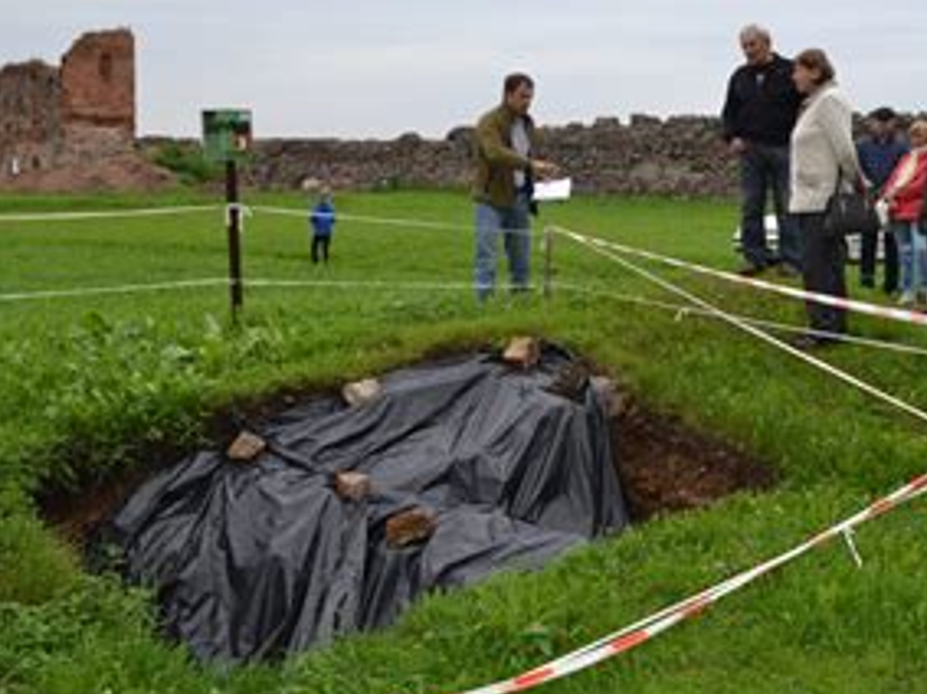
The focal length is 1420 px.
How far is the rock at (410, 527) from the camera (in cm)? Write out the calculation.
Opposite edges: (384, 527), (435, 527)
Real size ≈ 23.8 cm
Apparent size = 435 - 384 = 51 px
Distance = focal length · real size / apparent size = 1420 · 23.8 / 51 = 662.7 cm
